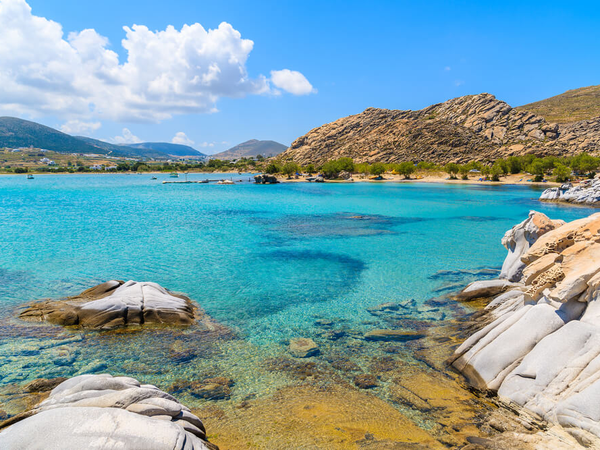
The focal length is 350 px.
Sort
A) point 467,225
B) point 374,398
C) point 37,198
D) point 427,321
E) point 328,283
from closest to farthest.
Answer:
point 374,398
point 427,321
point 328,283
point 467,225
point 37,198

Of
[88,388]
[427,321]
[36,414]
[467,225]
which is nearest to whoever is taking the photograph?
[36,414]

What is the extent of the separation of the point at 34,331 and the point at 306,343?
10.6 meters

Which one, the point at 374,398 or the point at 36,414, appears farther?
the point at 374,398

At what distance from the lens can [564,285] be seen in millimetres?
9803

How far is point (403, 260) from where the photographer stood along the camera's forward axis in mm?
25776

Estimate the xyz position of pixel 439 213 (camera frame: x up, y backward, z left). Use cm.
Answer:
(169, -5177, -2090)

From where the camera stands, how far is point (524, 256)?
14.1m

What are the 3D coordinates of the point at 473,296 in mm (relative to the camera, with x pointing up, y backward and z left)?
(-3563, -17083, -8630)

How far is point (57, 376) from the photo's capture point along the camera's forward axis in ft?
35.5

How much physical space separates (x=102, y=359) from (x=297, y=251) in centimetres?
1816

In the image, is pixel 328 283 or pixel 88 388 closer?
pixel 88 388

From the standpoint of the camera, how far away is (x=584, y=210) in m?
50.9

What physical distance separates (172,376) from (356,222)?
35439 mm

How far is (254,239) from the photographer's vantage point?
110 ft

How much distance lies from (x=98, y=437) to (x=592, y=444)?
901 cm

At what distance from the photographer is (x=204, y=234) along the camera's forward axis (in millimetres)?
35732

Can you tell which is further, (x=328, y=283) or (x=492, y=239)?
(x=492, y=239)

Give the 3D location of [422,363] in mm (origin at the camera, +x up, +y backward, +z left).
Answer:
(-4568, -11341, -4018)

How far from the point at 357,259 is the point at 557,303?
16.7 m

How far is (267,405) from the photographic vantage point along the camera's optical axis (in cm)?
938

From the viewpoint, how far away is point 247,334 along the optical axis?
14.0m

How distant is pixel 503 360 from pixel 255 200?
64.6 meters
